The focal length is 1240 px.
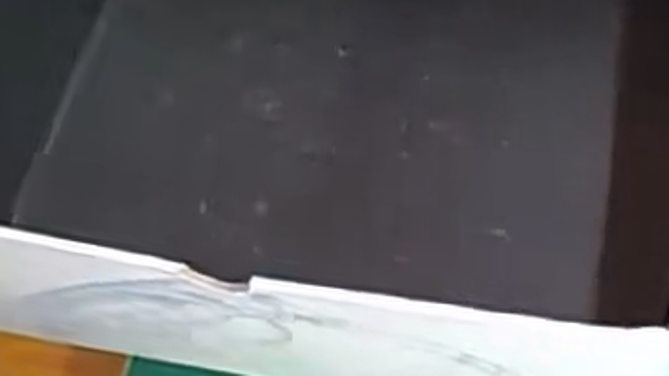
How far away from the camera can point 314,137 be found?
0.46 meters

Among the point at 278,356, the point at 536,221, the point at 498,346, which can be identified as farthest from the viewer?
the point at 536,221

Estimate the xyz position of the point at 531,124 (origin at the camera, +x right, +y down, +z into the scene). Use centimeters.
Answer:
(7.1, -2.3, 44.4)

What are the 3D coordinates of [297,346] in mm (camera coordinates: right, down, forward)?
(-11, 47, 378)

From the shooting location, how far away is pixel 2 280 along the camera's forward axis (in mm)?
388

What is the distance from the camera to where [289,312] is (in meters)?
0.35

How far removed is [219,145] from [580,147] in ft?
0.43

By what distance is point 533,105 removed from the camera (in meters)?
0.45

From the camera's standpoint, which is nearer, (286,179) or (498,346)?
(498,346)

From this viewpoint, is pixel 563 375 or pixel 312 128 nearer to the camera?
pixel 563 375

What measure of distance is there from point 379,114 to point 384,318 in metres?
0.14

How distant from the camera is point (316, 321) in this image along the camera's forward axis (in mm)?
353

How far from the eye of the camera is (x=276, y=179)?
0.45 metres

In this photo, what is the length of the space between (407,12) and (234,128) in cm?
8.3

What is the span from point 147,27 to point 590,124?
0.579 ft

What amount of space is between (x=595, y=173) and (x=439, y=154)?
57mm

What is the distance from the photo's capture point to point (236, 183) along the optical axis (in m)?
0.46

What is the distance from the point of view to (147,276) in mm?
351

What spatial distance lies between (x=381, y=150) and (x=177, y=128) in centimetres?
7.7

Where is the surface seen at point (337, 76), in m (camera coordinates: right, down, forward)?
(0.001, -0.042, 0.469)

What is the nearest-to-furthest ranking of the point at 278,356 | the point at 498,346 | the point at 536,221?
1. the point at 498,346
2. the point at 278,356
3. the point at 536,221

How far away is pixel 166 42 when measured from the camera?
0.48 m

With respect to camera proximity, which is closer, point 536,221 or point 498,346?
point 498,346
